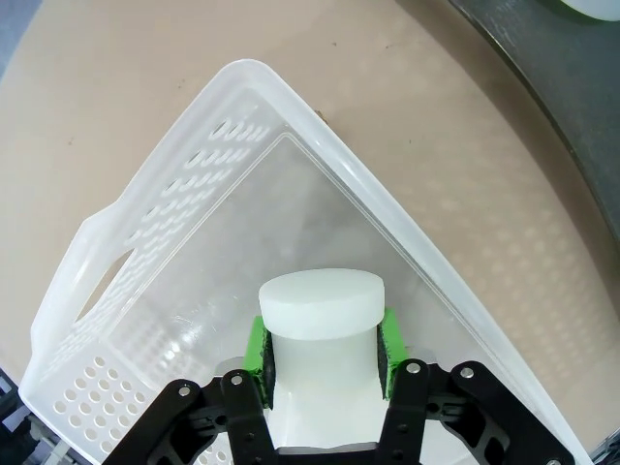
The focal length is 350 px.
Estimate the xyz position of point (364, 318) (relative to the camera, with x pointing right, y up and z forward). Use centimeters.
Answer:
(2.0, -3.0, 12.6)

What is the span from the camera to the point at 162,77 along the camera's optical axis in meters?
0.150

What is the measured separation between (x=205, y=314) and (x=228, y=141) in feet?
0.367

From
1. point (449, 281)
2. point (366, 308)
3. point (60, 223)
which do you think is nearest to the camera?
point (449, 281)

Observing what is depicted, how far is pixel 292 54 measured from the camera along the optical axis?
5.64 inches

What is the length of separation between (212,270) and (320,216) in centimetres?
6.3

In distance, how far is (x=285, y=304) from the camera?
0.123m

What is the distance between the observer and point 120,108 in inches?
6.11

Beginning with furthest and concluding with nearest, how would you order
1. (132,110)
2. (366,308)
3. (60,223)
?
(60,223), (132,110), (366,308)

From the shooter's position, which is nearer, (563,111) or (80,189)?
(563,111)

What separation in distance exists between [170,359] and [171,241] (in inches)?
3.36

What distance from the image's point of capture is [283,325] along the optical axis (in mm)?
124

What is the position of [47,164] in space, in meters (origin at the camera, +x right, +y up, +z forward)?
(-0.158, 0.044, 0.167)

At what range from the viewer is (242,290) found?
7.11 inches

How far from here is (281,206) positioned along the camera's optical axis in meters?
0.165

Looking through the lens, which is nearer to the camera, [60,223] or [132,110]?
[132,110]

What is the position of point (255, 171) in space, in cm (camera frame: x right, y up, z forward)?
(-2.5, 3.0, 15.9)

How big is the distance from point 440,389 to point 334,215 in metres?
0.093

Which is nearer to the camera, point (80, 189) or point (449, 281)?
point (449, 281)

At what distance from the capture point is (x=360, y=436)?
13.2 cm

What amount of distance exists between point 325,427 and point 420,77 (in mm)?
158

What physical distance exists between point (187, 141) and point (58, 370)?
6.82 inches

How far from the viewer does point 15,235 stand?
18.5 cm
